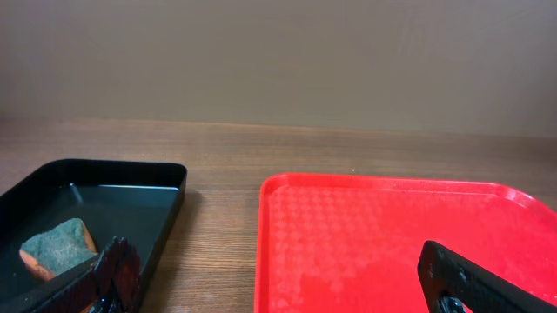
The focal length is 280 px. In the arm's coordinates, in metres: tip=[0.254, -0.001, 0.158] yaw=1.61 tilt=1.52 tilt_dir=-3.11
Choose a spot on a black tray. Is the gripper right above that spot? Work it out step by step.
Black tray: at (123, 196)
Where the gripper would land: below the picture
Gap right in the picture ~ -0.195 m
Gap up in the picture ~ 0.234 m
Picture right, in the arm's axes = (cos(yaw), sin(yaw)) = (cos(1.61), sin(1.61)) = (-0.039, 0.999)
Picture up, in the arm's axes = (-sin(yaw), cos(yaw)) = (-0.999, -0.039)
Move = gap right * picture right + gap up * picture up = -0.195 * (-0.039, 0.999) + 0.234 * (-0.999, -0.039) = (-0.226, -0.204) m
New position = tip + move = (0.254, -0.001) + (-0.226, -0.204) = (0.028, -0.205) m
Length of the move = sqrt((-0.226)**2 + (-0.204)**2) = 0.304 m
Lined up (within 0.02 m)? 0.304 >= 0.02, so no
